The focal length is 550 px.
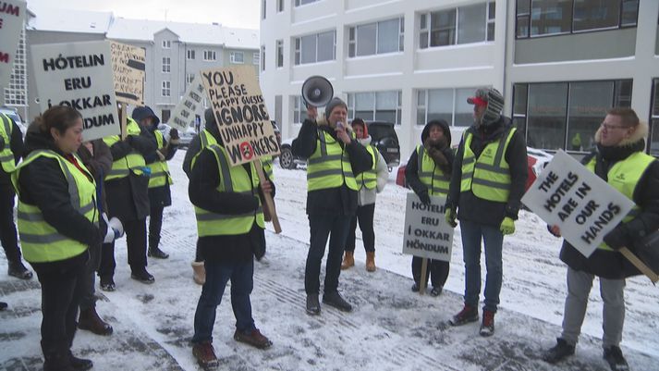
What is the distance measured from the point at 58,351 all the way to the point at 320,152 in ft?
9.07

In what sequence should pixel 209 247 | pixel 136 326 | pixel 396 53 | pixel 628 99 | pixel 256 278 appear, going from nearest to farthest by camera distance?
pixel 209 247, pixel 136 326, pixel 256 278, pixel 628 99, pixel 396 53

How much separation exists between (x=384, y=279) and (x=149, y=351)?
9.84 ft

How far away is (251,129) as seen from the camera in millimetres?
4484

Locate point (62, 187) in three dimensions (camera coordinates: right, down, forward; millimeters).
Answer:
(-1674, 12, 3467)

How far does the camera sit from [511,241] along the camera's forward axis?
9.13 m

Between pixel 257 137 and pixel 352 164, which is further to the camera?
pixel 352 164

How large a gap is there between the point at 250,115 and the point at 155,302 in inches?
89.6

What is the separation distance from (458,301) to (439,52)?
781 inches

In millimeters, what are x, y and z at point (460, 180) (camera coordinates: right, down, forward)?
(1227, -43, 5172)

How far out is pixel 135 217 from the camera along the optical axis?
19.6 ft

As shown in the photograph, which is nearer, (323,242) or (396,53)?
(323,242)

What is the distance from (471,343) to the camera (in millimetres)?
4730

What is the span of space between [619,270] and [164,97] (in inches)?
2709

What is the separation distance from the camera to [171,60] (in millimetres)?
68750

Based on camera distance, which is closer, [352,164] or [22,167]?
[22,167]

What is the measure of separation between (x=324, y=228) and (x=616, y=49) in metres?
17.1

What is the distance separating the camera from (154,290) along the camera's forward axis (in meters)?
5.90

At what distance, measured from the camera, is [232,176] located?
4191mm

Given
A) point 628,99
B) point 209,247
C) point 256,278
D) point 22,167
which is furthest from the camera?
point 628,99

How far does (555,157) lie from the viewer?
438 cm

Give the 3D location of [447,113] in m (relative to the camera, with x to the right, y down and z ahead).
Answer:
(5.13, -3.12, 23.97)

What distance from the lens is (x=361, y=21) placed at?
27.7 m
